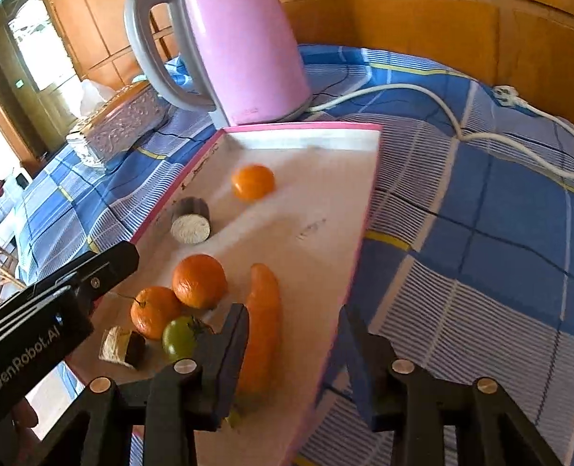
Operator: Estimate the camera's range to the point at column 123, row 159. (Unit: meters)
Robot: It's about 0.437 meters away.
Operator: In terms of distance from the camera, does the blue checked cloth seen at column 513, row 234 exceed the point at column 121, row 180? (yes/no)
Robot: No
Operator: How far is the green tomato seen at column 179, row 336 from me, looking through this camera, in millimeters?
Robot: Somewhere near 157 millimeters.
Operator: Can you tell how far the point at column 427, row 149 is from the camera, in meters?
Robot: Its depth is about 0.243 meters.
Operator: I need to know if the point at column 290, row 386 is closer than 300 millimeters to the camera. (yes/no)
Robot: Yes
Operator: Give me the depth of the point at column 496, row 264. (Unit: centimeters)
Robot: The point at column 496, row 264 sits about 17.0 centimeters away.
